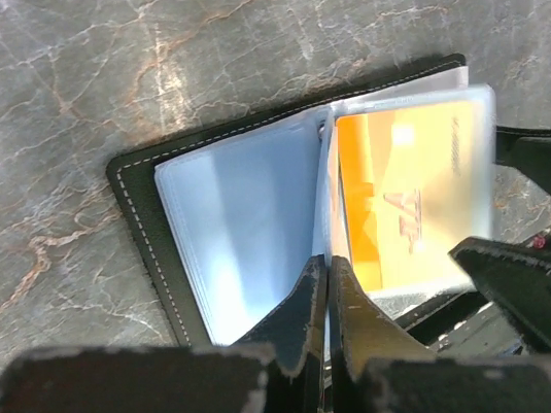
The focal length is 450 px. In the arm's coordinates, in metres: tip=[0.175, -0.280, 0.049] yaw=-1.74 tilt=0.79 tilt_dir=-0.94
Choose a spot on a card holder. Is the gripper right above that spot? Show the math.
Card holder: at (135, 180)
Spot straight below the gripper: (274, 232)
Offset right in the picture ≈ -0.049 m
Offset up in the picture ≈ 0.029 m
Picture right, in the arm's axes = (cos(yaw), sin(yaw)) = (cos(-1.74), sin(-1.74)) = (-0.168, -0.986)
Picture up, in the arm's axes = (-sin(yaw), cos(yaw)) = (0.986, -0.168)
Move = offset right * picture right + offset up * picture up = -0.049 * (-0.168, -0.986) + 0.029 * (0.986, -0.168) = (0.037, 0.043) m
New position = tip + move = (0.175, -0.280) + (0.037, 0.043) = (0.212, -0.237) m
Length of the move = sqrt(0.037^2 + 0.043^2) = 0.057 m
Lined up (within 0.02 m)? 0.057 >= 0.02, so no
